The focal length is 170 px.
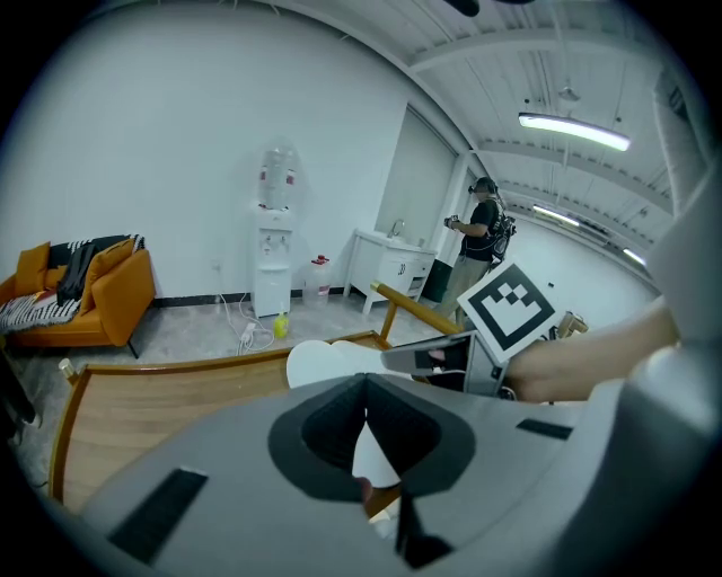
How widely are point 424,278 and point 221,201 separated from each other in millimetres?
2271

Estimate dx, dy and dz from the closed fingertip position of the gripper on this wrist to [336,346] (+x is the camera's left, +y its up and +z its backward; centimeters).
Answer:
(5.9, -6.7, -23.8)

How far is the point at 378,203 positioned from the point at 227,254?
158.1 centimetres

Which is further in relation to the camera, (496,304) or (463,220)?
(463,220)

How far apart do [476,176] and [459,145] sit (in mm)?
1119

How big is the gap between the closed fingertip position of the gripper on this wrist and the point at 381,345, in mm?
313

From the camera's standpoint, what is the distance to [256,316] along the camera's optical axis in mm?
1279

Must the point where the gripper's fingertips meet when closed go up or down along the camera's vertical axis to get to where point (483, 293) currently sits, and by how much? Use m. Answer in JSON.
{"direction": "up", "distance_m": 0.050}

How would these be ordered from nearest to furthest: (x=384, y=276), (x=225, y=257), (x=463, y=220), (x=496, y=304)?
(x=496, y=304) → (x=225, y=257) → (x=384, y=276) → (x=463, y=220)

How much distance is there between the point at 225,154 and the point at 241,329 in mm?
1315

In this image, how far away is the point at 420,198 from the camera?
219.0 cm

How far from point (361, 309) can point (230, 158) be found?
1.820m

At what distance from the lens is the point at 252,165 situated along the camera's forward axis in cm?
97.8

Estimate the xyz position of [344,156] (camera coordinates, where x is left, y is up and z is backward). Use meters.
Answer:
(0.150, 1.239, -1.329)

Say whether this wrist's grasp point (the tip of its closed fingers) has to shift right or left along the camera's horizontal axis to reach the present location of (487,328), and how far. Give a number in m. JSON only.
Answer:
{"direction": "right", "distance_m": 0.091}

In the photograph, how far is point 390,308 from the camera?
1.310 feet

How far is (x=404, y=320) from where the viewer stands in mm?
1874

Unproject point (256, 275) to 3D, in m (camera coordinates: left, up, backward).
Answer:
(0.772, 0.106, -1.143)

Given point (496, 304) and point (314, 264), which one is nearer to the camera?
point (496, 304)

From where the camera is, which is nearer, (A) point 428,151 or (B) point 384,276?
(B) point 384,276

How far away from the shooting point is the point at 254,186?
1067mm

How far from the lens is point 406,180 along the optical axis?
1.905 metres

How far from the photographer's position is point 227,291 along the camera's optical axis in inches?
50.94

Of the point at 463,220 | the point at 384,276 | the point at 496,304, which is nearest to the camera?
the point at 496,304

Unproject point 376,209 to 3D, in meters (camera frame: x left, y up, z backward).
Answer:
(-0.172, 0.908, -1.794)

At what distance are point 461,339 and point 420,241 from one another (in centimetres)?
227.4

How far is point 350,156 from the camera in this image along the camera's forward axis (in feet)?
4.448
